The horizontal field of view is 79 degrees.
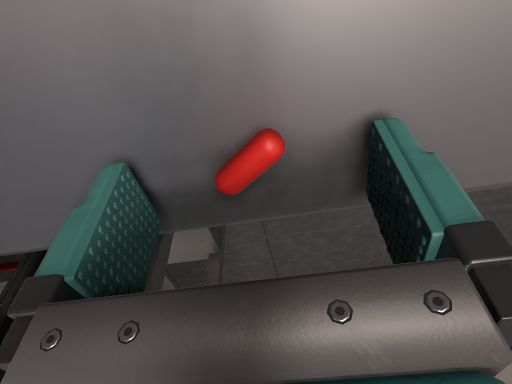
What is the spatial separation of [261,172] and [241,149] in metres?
0.01

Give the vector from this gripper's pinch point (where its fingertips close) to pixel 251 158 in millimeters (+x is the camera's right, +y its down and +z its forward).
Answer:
(0, -7, -14)

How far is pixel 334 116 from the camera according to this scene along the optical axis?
119 millimetres

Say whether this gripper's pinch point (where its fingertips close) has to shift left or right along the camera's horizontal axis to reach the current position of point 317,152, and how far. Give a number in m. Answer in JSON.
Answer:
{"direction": "right", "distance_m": 0.027}

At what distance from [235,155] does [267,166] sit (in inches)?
0.54

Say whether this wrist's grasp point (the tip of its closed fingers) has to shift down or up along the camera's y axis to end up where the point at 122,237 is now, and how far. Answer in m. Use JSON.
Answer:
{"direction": "down", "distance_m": 0.022}

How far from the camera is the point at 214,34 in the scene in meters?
0.10

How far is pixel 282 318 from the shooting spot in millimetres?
61

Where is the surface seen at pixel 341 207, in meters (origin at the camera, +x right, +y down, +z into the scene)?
(0.043, 0.008, 0.156)

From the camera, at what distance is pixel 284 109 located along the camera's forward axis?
0.12 m

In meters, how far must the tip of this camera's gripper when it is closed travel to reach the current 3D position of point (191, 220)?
0.05

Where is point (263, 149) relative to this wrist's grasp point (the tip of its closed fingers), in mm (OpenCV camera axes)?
(4, -10, -17)

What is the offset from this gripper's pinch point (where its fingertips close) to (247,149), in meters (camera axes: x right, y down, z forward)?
(-0.002, -0.010, -0.013)

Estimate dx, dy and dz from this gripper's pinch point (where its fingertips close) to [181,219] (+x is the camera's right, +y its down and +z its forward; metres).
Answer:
(-0.036, 0.020, 0.028)

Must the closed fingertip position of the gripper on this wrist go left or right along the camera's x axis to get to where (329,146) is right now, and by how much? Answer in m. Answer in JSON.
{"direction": "right", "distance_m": 0.032}

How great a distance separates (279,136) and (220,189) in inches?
1.30

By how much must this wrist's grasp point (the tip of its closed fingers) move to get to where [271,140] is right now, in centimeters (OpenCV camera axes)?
(0.7, -1.3, -1.8)

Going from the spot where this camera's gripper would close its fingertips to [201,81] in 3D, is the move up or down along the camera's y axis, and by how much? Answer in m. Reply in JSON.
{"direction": "up", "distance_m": 0.032}

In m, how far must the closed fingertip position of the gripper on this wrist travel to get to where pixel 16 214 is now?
0.12

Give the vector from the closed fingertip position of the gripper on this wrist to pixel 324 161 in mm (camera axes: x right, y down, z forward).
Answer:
(31, -7, 3)
